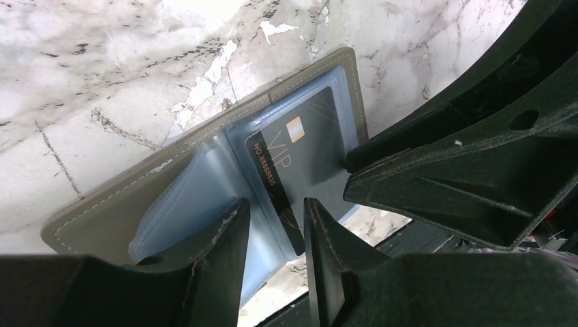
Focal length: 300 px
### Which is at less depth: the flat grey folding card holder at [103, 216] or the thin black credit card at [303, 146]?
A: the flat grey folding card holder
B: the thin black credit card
A

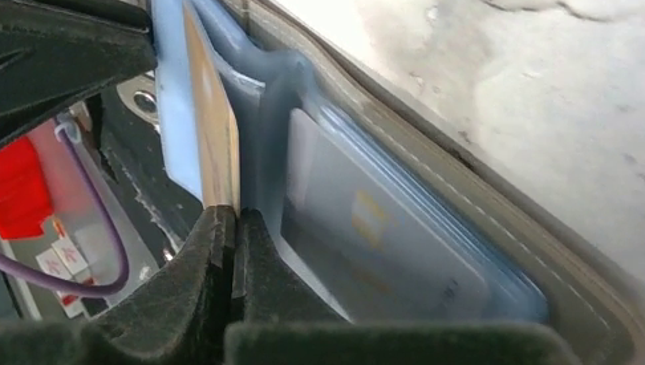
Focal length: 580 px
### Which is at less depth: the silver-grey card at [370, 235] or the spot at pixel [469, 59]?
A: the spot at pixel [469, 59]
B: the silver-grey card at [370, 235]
A

